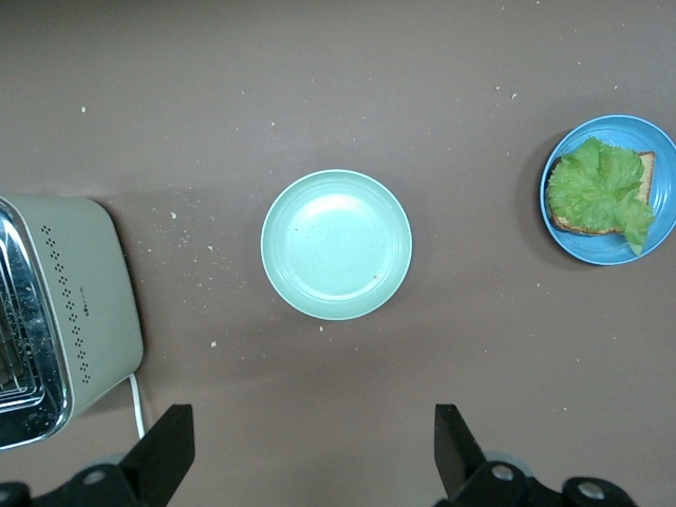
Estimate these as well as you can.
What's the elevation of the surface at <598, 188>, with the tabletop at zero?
1.4 inches
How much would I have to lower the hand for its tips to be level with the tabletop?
15.9 inches
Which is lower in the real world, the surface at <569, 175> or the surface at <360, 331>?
the surface at <360, 331>
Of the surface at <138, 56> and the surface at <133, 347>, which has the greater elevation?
the surface at <133, 347>
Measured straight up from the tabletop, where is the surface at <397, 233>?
0.6 inches
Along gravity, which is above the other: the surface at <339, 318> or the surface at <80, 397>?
the surface at <80, 397>
